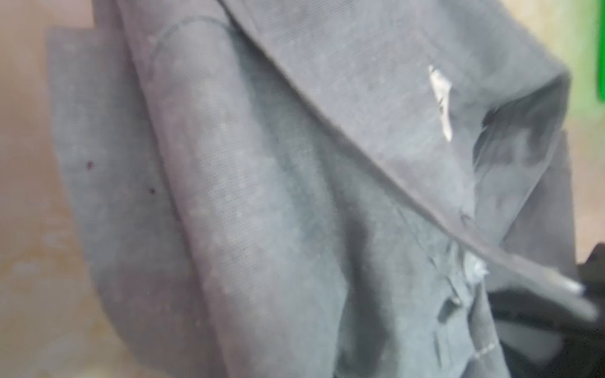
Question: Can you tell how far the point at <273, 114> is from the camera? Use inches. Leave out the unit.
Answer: 3.3

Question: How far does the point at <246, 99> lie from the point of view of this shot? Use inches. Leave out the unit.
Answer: 2.9

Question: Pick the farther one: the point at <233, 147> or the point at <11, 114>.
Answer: point at <11, 114>

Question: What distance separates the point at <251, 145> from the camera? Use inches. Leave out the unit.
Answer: 2.8

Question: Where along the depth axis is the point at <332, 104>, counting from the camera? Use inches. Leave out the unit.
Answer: 3.3

